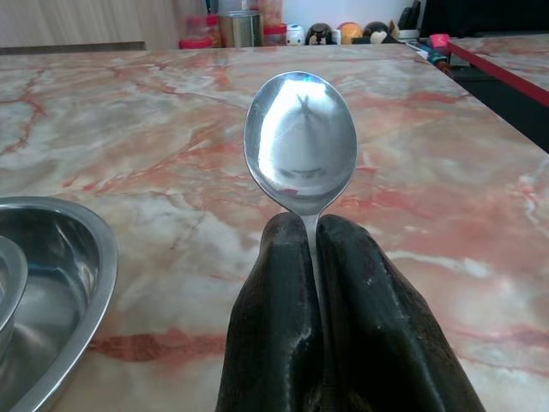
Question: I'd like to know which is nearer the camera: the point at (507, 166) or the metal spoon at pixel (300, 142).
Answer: metal spoon at pixel (300, 142)

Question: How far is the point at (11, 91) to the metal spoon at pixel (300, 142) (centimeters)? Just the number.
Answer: 58.0

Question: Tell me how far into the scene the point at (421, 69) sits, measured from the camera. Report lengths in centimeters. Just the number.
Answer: 52.3

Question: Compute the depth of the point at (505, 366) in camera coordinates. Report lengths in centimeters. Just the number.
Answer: 14.5

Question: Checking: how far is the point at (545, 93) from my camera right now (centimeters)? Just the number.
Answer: 43.0

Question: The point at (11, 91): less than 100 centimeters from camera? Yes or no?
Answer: yes

